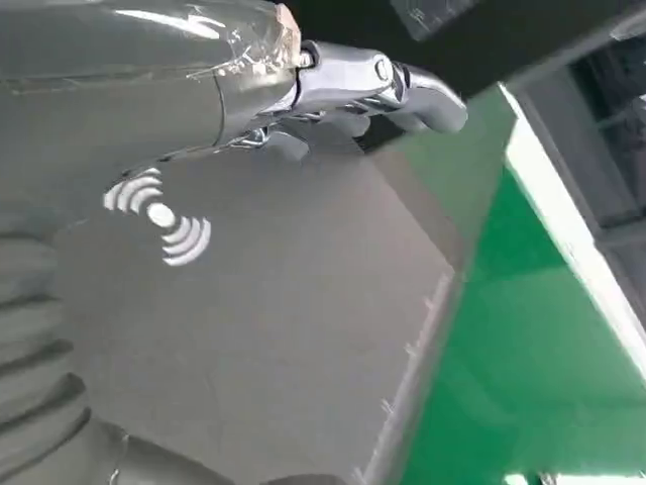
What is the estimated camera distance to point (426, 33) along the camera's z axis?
259 mm

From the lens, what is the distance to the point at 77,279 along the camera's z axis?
197 millimetres

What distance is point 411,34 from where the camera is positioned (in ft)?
0.865

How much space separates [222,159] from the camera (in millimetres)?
267

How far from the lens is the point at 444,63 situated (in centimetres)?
26.5

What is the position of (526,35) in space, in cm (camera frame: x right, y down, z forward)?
(11.4, -11.6, 23.2)

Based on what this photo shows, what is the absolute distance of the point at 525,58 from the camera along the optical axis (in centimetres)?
24.0

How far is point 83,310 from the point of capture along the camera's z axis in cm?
19.5

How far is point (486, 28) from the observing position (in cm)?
24.0

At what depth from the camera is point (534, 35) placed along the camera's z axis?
230 millimetres
